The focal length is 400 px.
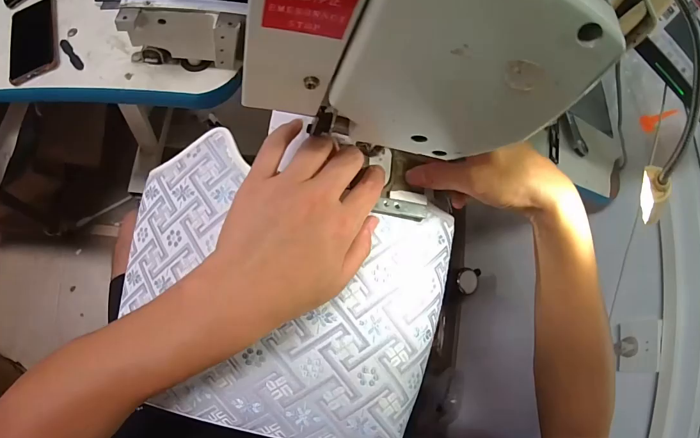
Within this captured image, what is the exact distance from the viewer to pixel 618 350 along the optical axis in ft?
1.773

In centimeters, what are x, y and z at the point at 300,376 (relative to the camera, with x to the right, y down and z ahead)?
(-3.7, 12.4, 29.6)

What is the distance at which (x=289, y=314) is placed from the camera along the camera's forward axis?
9.87 inches

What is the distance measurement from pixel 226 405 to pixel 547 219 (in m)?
0.299

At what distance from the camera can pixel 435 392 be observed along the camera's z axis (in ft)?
3.417

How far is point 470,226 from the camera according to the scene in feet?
4.027

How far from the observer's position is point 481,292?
1.088 meters

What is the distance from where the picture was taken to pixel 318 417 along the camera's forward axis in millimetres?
293

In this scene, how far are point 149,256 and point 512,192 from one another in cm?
31.7

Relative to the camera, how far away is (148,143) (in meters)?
0.938

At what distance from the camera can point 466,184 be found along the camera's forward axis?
1.016 feet

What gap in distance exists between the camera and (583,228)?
11.14 inches

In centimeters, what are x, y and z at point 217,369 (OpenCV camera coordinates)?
(-10.6, 12.0, 29.2)

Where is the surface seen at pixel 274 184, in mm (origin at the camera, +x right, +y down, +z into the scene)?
(-50, -24, 264)

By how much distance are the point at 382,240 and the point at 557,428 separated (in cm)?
24.1

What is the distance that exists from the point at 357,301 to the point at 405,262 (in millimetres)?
57
